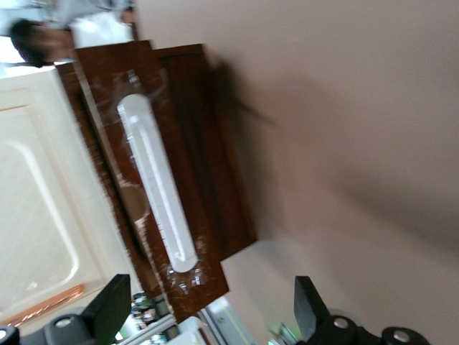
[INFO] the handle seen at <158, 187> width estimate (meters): 0.034
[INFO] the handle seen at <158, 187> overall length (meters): 0.220
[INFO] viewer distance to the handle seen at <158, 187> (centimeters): 30.8
